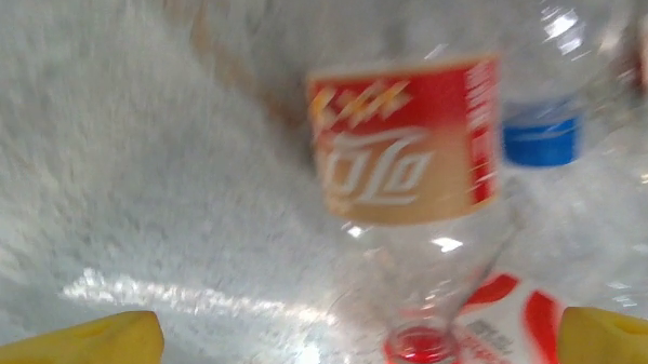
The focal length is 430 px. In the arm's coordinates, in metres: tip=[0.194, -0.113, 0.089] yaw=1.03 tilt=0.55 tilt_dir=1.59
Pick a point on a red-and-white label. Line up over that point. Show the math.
Red-and-white label: at (405, 135)
Going straight down, the gripper lands at: (261, 235)
Error right in the picture ≈ 0.027 m
Error up in the picture ≈ 0.041 m
Picture right, in the arm's axes = (cos(yaw), sin(yaw)) = (cos(1.03), sin(1.03)) = (0.515, 0.857)
Picture up, in the arm's axes = (-sin(yaw), cos(yaw)) = (-0.857, 0.515)
Move = error right × picture right + error up × picture up = 0.027 × (0.515, 0.857) + 0.041 × (-0.857, 0.515) = (-0.021, 0.044) m
Goal = tip + move = (0.194, -0.113) + (-0.021, 0.044) = (0.173, -0.069) m
Distance to move = √((-0.021)² + 0.044²) = 0.049 m
Already lined up (within 0.02 m)? 0.049 ≥ 0.02, so no
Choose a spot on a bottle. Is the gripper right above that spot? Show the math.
Bottle: at (402, 96)
Going straight down, the gripper lands at: (261, 235)
Error right in the picture ≈ 0.025 m
Error up in the picture ≈ 0.051 m
Picture right, in the arm's axes = (cos(yaw), sin(yaw)) = (cos(1.03), sin(1.03)) = (0.515, 0.857)
Picture up, in the arm's axes = (-sin(yaw), cos(yaw)) = (-0.857, 0.515)
Move = error right × picture right + error up × picture up = 0.025 × (0.515, 0.857) + 0.051 × (-0.857, 0.515) = (-0.031, 0.048) m
Goal = tip + move = (0.194, -0.113) + (-0.031, 0.048) = (0.163, -0.065) m
Distance to move = √((-0.031)² + 0.048²) = 0.057 m
Lined up (within 0.02 m)? 0.057 ≥ 0.02, so no
